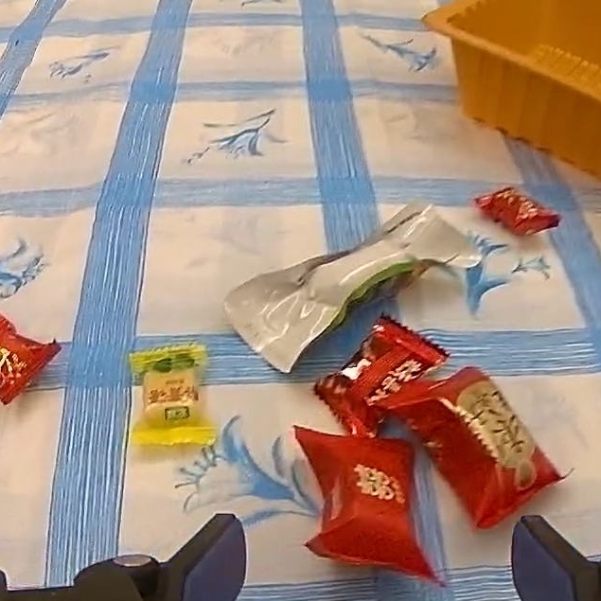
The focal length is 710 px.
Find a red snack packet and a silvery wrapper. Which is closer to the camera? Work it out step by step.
Red snack packet: at (490, 460), depth ~ 25.0 cm
Silvery wrapper: at (280, 310), depth ~ 30.5 cm
Comparison: 25.0 < 30.5
Answer: red snack packet
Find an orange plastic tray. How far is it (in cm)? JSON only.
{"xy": [590, 101], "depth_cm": 37.2}
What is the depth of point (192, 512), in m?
0.25
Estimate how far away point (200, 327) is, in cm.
30.7
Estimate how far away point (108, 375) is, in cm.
28.4
